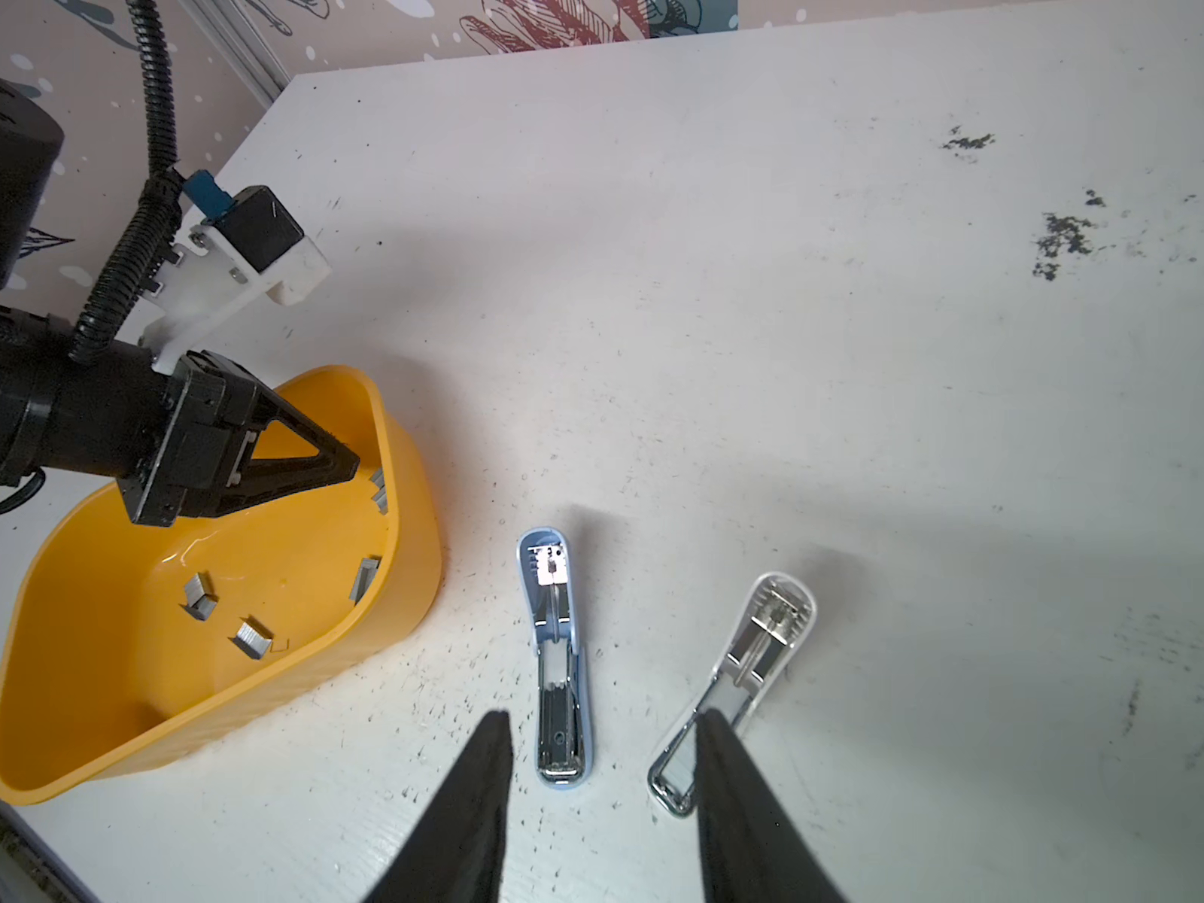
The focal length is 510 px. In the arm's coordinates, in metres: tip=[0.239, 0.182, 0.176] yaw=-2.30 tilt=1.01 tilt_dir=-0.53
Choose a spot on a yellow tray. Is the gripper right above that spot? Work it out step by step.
Yellow tray: pixel (129, 682)
Going straight down, the gripper lands at: (702, 741)
Offset right in the picture ≈ -0.354 m
Offset up in the picture ≈ 0.033 m
Picture right, in the arm's axes = (cos(yaw), sin(yaw)) = (cos(-2.30), sin(-2.30)) = (-0.666, -0.746)
Picture up, in the arm's axes = (-sin(yaw), cos(yaw)) = (0.746, -0.666)
Move = offset right × picture right + offset up × picture up = -0.354 × (-0.666, -0.746) + 0.033 × (0.746, -0.666) = (0.260, 0.242) m
New position = tip + move = (0.239, 0.182) + (0.260, 0.242) = (0.499, 0.424) m
Distance to move = √(0.260² + 0.242²) = 0.355 m
Lined up (within 0.02 m)? 0.355 ≥ 0.02, so no
